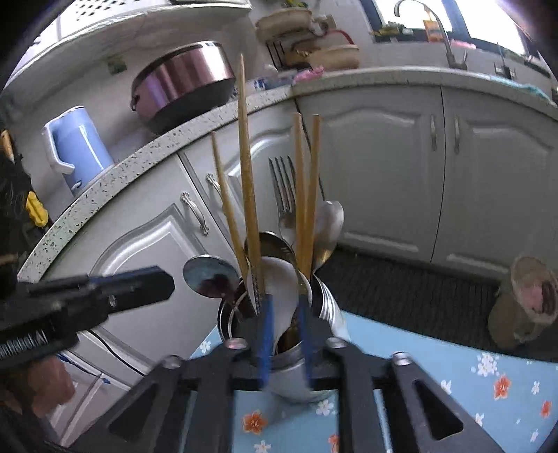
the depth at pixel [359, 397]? 49 mm.
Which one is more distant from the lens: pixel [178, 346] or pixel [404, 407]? Pixel [178, 346].
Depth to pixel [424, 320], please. 631 mm.
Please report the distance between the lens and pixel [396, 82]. 362 mm.
